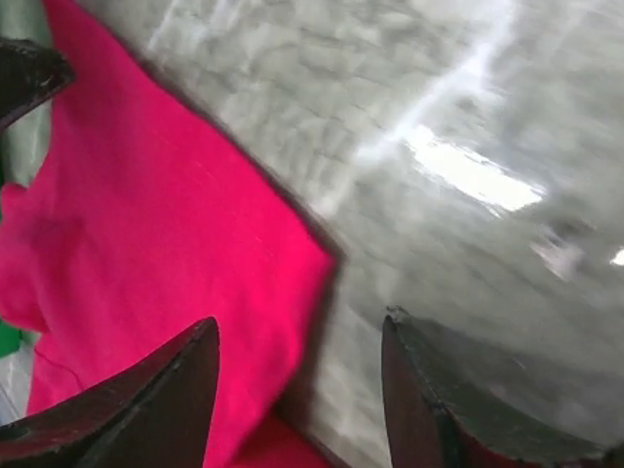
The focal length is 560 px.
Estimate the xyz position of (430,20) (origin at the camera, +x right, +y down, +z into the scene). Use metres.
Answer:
(0.025, -0.045, 0.121)

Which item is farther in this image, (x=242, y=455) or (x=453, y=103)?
(x=242, y=455)

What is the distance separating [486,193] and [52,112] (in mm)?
226

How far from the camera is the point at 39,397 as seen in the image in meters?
0.366

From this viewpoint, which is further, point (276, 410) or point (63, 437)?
point (276, 410)

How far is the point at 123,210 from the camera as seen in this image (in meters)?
0.238

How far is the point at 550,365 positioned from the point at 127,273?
179 mm

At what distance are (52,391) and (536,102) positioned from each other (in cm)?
34.4

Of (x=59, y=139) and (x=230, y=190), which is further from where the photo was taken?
(x=59, y=139)

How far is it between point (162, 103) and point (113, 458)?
15.0 cm

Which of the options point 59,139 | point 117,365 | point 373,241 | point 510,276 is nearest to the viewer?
point 510,276

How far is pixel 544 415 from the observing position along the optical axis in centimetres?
12.2

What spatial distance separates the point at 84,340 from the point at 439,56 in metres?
0.212

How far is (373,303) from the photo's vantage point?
0.152m

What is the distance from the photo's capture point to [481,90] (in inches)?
4.59

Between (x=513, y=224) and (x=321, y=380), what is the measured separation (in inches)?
3.38

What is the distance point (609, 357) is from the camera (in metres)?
0.109

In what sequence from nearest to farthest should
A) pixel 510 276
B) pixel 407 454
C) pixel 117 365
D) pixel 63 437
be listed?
pixel 63 437 < pixel 407 454 < pixel 510 276 < pixel 117 365

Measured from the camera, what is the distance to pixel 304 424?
0.619 ft

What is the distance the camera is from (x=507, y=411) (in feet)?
0.276

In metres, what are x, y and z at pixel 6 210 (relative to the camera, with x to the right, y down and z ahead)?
(-0.168, -0.013, 0.310)

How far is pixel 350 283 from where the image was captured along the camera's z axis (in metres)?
0.157

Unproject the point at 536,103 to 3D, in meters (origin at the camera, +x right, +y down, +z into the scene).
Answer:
(0.043, -0.025, 0.109)
